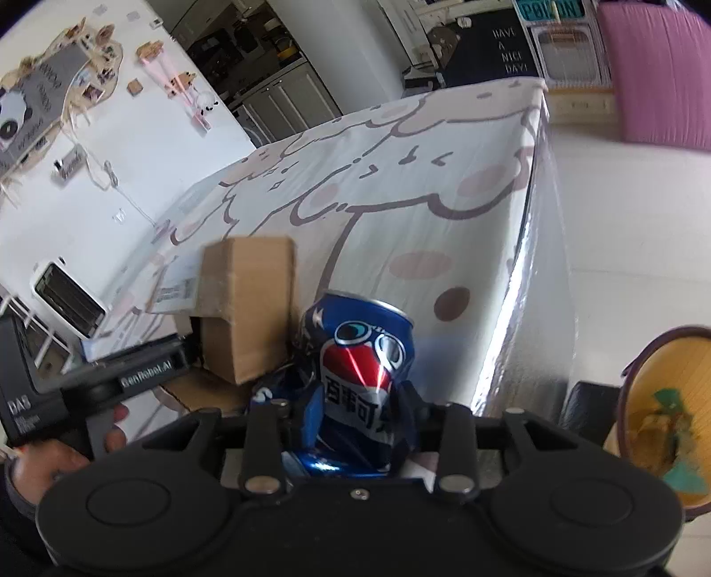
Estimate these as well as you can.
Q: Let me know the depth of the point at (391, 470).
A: 0.121 m
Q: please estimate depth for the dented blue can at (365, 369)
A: 0.125 m
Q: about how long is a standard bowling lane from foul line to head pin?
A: about 60 feet, or 18 m
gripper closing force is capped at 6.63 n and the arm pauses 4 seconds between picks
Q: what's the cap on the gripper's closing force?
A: the closing force is capped at 6.63 n.
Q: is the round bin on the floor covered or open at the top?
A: open at the top
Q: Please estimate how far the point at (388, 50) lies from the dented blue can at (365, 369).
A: 2.489 m
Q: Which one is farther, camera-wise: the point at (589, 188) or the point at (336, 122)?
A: The point at (589, 188)
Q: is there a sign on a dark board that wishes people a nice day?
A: yes, there is
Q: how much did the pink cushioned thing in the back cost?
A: can't tell from the photo
